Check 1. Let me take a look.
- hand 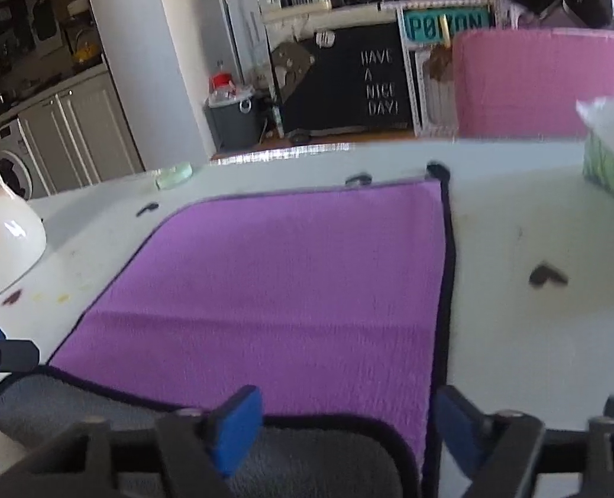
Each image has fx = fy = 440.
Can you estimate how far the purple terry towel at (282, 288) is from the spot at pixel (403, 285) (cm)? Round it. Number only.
8
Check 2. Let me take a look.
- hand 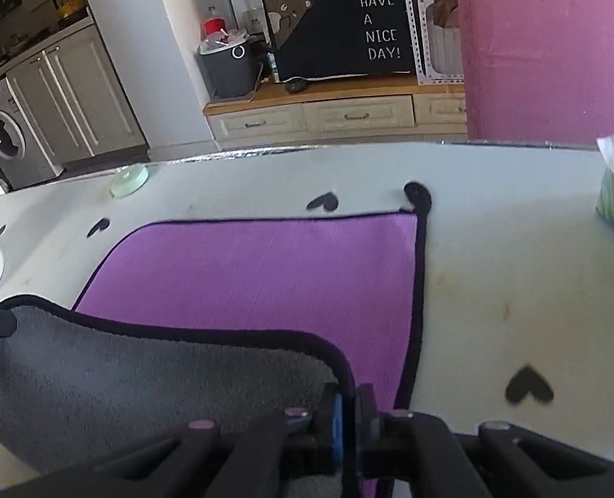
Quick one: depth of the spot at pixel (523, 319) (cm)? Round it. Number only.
24
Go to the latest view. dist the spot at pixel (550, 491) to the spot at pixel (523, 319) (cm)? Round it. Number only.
20
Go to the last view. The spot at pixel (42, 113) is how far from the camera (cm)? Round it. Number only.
229
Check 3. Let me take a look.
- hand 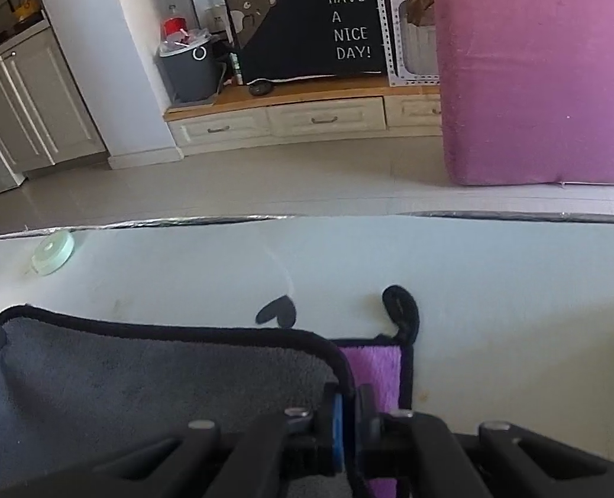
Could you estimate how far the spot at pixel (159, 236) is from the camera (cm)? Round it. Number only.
37
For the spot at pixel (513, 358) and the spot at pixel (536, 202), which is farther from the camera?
spot at pixel (536, 202)
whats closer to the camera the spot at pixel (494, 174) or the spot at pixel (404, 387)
spot at pixel (404, 387)
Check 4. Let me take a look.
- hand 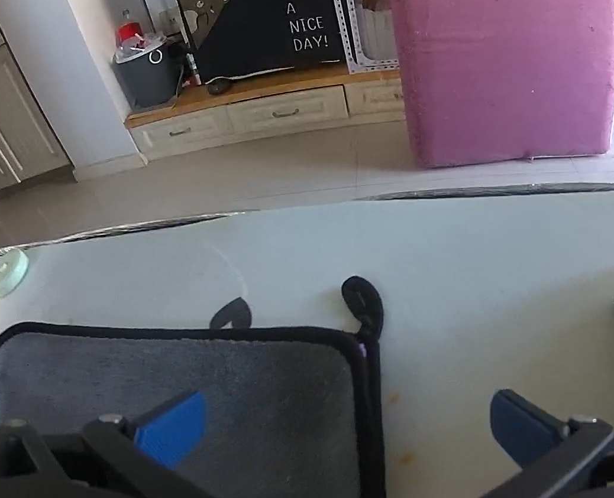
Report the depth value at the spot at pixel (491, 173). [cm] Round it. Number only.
139
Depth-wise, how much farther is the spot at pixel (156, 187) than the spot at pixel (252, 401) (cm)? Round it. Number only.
160
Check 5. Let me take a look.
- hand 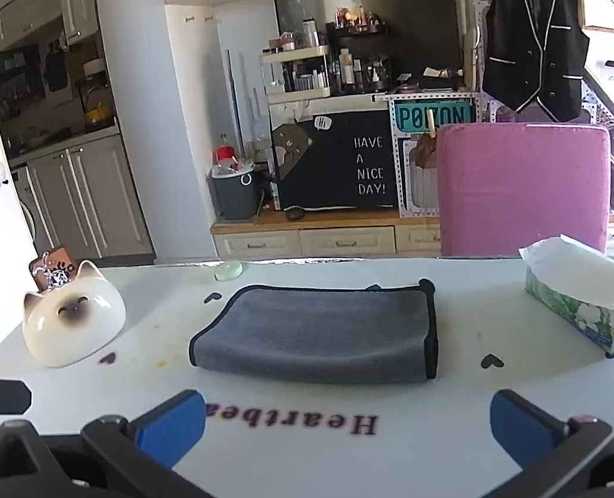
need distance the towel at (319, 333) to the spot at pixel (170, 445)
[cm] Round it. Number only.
45
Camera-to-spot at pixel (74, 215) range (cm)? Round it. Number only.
260
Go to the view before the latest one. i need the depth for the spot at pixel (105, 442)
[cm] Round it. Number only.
8
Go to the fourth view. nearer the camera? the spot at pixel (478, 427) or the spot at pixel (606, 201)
spot at pixel (478, 427)
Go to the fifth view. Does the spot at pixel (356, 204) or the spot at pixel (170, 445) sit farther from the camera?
spot at pixel (356, 204)
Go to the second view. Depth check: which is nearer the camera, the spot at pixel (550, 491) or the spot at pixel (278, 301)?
spot at pixel (550, 491)
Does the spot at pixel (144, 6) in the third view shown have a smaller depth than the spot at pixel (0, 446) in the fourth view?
Nope.
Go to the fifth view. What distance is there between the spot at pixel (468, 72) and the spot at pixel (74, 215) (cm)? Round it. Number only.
245
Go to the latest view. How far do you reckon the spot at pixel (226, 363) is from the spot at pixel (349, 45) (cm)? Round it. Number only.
192
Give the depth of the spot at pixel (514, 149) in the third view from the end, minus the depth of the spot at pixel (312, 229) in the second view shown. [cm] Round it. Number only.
98
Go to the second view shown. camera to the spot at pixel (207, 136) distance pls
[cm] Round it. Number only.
213
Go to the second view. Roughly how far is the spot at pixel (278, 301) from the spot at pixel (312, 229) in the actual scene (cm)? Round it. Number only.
7
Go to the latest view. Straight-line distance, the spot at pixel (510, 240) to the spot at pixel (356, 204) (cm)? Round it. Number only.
79
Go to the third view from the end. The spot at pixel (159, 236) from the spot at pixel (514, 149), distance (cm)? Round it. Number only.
129
